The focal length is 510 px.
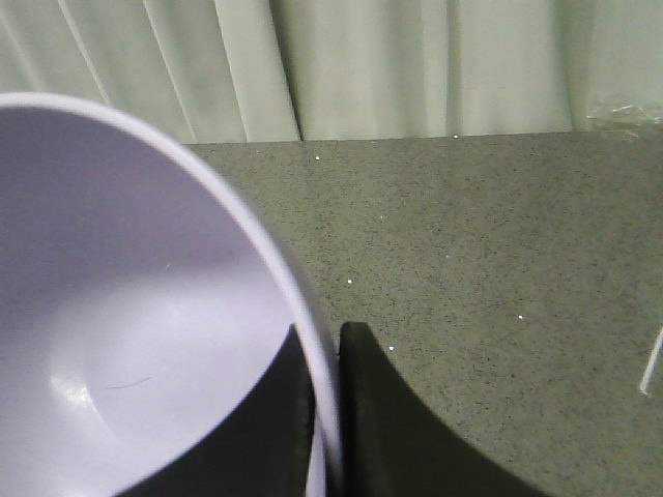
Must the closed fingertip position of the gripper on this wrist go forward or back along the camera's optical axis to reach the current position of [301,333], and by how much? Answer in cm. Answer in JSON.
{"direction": "back", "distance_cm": 2.2}

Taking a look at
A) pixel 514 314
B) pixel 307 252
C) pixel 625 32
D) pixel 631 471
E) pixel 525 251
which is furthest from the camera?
pixel 625 32

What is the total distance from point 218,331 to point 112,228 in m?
0.042

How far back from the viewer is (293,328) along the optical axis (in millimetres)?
110

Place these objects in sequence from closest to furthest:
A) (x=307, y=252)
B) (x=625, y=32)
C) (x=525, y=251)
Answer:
(x=525, y=251), (x=307, y=252), (x=625, y=32)

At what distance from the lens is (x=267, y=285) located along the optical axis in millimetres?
138

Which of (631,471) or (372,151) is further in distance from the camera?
(372,151)

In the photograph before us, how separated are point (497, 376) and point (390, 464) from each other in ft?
1.498

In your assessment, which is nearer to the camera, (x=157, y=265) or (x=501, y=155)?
(x=157, y=265)

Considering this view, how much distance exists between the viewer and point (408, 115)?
2.633ft

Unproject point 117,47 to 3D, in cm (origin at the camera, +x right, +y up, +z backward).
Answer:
(-32.8, 28.8, -80.7)

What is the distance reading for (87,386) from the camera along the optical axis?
15.8 cm

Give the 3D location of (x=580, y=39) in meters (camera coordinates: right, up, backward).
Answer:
(0.343, 0.261, -0.703)

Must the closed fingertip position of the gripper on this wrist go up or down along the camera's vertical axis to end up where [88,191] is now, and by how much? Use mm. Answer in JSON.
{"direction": "up", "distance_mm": 41}

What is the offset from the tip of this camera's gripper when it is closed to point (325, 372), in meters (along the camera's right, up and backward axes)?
(-0.001, 0.005, 0.028)

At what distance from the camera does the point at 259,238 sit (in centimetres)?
10.1

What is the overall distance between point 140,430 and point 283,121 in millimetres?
723

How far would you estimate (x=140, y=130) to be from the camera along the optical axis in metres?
0.112

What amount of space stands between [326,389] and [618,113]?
2.666ft

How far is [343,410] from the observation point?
0.319 feet

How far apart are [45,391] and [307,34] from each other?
27.57 inches

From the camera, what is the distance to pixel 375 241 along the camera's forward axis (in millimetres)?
643

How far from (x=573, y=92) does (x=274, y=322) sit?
2.444ft

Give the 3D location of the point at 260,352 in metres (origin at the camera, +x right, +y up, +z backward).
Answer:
(-0.019, -0.034, -0.145)

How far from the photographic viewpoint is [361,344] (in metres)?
0.103

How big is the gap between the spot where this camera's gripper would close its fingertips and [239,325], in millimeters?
38

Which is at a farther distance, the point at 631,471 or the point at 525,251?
the point at 525,251
